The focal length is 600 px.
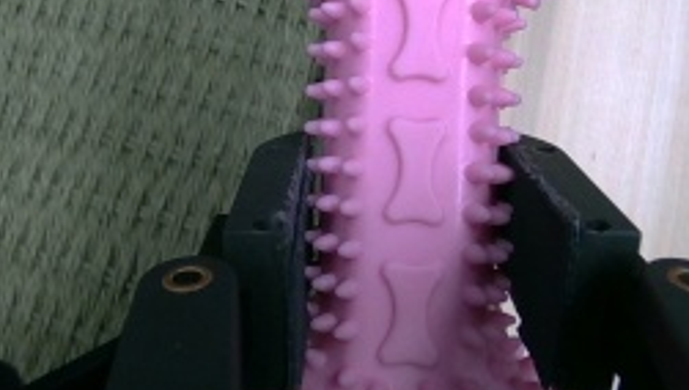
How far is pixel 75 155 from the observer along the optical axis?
0.264 metres

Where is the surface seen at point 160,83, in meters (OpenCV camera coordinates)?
(-0.083, -0.050, 0.266)

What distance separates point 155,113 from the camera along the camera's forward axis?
265mm

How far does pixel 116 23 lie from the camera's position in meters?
0.268

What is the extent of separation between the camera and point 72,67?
267 mm

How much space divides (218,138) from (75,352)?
0.108 m

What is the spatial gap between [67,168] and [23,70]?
5.1 cm

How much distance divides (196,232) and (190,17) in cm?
9.7

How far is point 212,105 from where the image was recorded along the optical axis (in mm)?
264

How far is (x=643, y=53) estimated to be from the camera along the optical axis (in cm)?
26.9

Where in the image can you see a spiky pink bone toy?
[415, 174]

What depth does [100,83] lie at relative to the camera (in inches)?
10.51

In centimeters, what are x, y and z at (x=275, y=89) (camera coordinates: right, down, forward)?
(-3.1, -4.8, 26.4)

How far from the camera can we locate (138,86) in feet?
0.873

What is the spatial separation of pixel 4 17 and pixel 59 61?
0.034 meters
